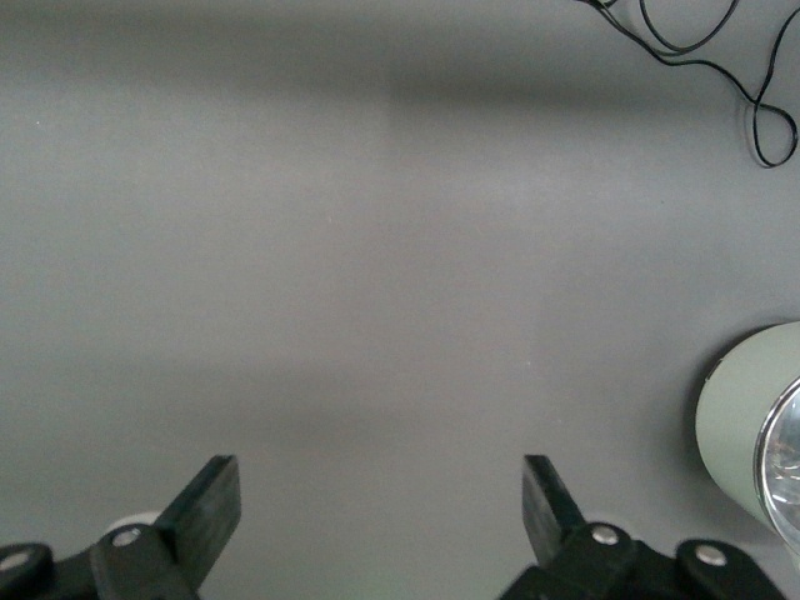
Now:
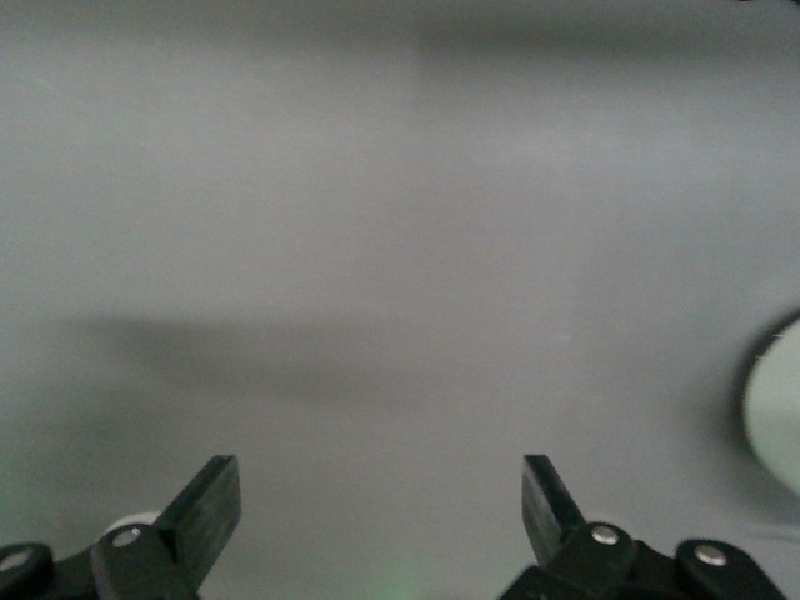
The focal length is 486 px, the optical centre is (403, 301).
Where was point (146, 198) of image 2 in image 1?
[132, 230]
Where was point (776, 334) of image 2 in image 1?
[721, 359]
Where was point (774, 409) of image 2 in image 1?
[718, 427]
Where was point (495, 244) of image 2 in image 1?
[462, 275]
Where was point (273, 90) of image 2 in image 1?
[256, 133]
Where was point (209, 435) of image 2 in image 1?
[184, 462]
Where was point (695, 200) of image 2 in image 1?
[641, 236]
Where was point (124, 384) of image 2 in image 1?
[101, 411]
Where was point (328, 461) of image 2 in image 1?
[302, 487]
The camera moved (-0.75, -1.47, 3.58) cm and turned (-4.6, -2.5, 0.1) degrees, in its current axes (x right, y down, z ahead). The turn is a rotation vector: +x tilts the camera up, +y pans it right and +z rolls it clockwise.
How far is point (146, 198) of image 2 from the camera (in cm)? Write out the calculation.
Same point in image 1: (132, 230)
Lens distortion: small
With the camera's turn undone = (132, 230) rotated by (4.6, 2.5, -0.1) degrees = (155, 192)
Disparity in x = 155 - 146 = 9 px, too small to triangulate
Depth ≈ 59.2 cm
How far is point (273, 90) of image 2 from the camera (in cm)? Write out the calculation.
Same point in image 1: (256, 133)
Lens distortion: small
With the camera's turn undone = (256, 133) rotated by (4.6, 2.5, -0.1) degrees = (274, 91)
Disparity in x = 274 - 273 = 1 px, too small to triangulate
Depth ≈ 55.1 cm
